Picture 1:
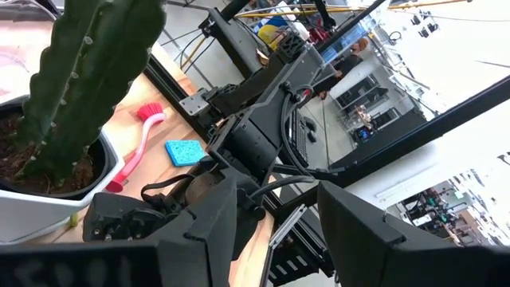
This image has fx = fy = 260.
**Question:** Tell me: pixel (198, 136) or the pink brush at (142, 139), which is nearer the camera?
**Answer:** The pink brush at (142, 139).

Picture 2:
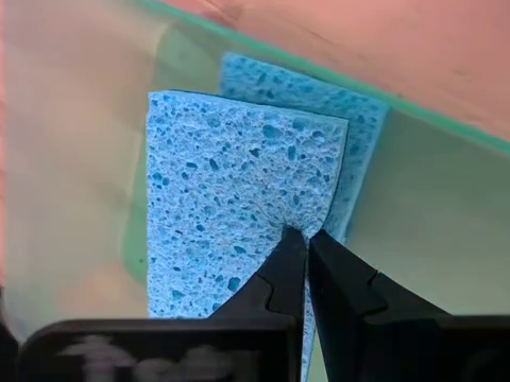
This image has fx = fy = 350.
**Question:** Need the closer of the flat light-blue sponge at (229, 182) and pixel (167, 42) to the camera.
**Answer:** The flat light-blue sponge at (229, 182).

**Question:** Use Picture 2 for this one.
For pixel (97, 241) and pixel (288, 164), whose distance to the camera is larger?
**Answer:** Pixel (97, 241).

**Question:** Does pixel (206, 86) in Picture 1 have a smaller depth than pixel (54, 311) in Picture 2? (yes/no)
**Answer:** No.

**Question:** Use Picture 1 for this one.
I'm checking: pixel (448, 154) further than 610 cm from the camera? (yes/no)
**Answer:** No.

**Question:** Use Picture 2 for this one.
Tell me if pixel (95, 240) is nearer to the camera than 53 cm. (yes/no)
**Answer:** Yes.

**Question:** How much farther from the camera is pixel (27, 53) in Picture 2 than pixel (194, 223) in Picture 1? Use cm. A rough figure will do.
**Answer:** 17 cm.

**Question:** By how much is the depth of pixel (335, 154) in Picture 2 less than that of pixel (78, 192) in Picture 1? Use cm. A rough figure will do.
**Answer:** 16 cm.

